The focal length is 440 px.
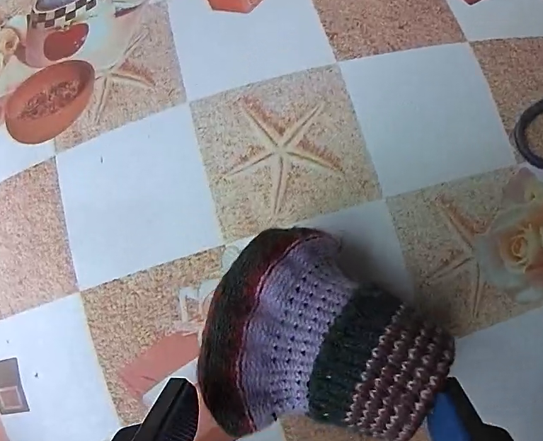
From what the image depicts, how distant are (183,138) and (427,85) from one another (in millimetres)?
107

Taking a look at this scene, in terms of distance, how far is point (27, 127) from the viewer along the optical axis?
0.599ft

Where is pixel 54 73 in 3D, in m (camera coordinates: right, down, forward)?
(-0.107, -0.075, 0.187)

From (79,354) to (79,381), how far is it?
0.012 metres

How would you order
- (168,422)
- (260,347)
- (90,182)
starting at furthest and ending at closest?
(90,182) → (260,347) → (168,422)

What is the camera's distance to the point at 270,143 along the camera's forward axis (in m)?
0.175

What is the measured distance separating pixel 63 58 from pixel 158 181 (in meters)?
0.088

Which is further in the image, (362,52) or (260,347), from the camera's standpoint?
(362,52)

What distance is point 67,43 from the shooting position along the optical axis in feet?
0.620

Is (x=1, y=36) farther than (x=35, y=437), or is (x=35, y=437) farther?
(x=1, y=36)

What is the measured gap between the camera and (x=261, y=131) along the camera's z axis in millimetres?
176

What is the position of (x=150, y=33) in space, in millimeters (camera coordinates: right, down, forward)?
(-58, -89, 187)

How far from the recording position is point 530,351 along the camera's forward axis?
155 millimetres

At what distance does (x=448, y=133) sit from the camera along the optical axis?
6.78 inches

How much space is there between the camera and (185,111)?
7.04 inches

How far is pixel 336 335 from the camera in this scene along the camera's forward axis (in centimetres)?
12.3

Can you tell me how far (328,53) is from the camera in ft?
0.592

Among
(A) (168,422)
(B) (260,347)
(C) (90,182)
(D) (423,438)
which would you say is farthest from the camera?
(C) (90,182)

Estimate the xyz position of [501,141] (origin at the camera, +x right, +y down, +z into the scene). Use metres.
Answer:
(0.100, -0.037, 0.171)

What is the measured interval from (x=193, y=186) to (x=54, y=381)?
10.3cm

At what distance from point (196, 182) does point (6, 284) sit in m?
0.100

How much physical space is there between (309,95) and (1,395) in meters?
0.193

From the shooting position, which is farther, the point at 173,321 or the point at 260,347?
the point at 173,321
